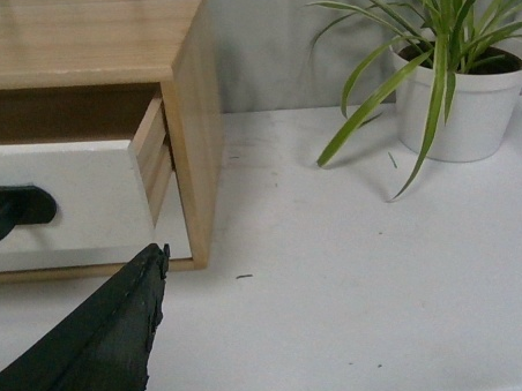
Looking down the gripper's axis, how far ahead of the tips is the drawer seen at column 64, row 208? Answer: Approx. 15.3 cm.
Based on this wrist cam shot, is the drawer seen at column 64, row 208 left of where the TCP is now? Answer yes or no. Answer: Yes.
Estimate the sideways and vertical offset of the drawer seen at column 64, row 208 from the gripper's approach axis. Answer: Left 15.5 cm; down 11.1 cm.
